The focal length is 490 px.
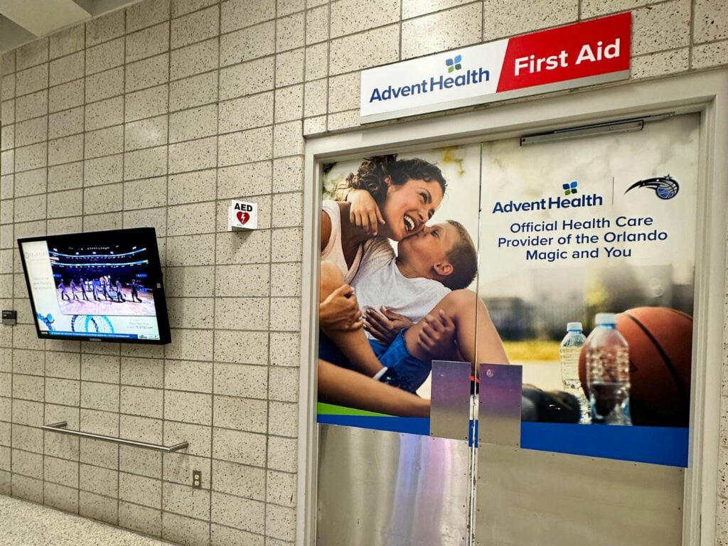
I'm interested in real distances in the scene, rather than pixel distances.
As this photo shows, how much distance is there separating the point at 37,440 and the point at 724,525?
392 cm

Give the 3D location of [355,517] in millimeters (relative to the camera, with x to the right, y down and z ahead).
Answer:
(-41, 1230, 2471)

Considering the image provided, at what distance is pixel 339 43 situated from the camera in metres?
2.47

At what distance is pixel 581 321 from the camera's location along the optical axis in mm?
2041

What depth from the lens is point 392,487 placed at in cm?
238

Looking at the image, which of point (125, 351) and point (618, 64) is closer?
point (618, 64)

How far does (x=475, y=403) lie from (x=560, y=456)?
0.40 m

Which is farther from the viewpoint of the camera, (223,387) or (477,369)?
(223,387)

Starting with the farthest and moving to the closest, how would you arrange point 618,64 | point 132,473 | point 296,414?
1. point 132,473
2. point 296,414
3. point 618,64

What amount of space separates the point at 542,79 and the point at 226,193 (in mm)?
1714

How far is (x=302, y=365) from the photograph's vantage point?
2518mm

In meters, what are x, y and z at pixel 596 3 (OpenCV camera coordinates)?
(0.93, -1.07, 1.96)

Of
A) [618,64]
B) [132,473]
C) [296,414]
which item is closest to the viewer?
[618,64]

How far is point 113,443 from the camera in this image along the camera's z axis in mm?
3086

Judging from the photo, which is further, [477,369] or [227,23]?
[227,23]

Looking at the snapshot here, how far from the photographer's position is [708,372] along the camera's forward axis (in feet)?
5.82

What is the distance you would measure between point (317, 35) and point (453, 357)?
1.76 meters

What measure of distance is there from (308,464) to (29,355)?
2.33m

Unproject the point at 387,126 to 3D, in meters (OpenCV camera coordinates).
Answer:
(0.12, -0.71, 2.40)

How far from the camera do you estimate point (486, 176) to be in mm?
2266

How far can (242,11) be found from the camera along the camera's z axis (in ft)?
8.95

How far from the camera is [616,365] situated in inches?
78.2

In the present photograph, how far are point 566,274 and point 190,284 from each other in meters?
2.02
